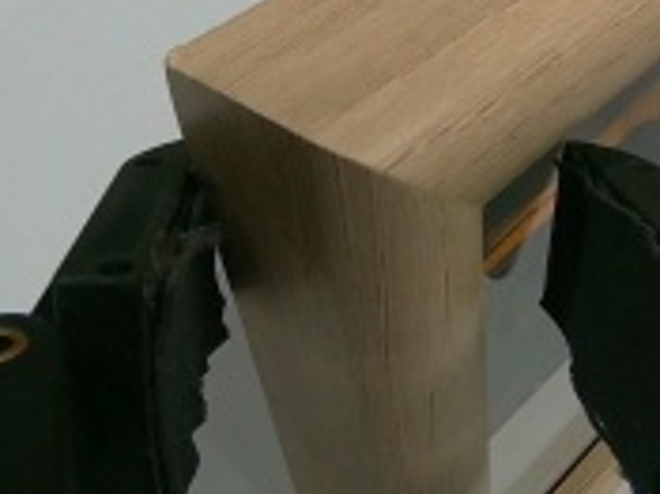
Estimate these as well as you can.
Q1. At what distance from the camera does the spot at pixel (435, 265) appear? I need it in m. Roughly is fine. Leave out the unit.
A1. 0.07

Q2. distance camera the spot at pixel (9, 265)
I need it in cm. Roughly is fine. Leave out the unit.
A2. 20

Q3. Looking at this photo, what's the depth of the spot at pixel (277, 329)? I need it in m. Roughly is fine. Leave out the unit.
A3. 0.10

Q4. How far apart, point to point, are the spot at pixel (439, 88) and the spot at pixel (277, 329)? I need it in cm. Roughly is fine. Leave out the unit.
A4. 4

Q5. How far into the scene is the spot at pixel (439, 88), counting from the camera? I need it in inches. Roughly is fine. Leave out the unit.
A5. 3

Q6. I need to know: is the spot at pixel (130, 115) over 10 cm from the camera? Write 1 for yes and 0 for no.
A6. 1

